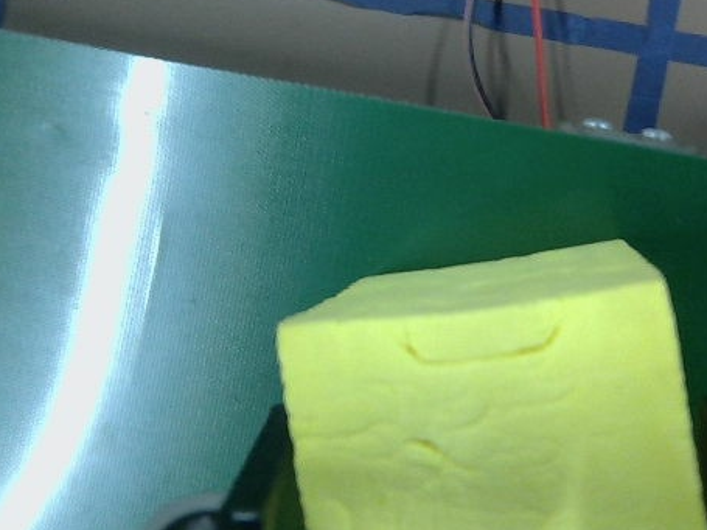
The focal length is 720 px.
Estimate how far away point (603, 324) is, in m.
0.13
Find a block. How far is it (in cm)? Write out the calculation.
Position in the image: (490, 398)
Edge pixels: (292, 443), (684, 384)
Apparent span = √((684 − 292)² + (443 − 384)²) = 396 px
Actual span ≈ 7.3 cm
Distance from the camera = focal length × actual span ÷ apparent span = 720 × 7.3 ÷ 396 = 13.3 cm
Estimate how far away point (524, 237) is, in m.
0.17
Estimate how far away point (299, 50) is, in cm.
25.1
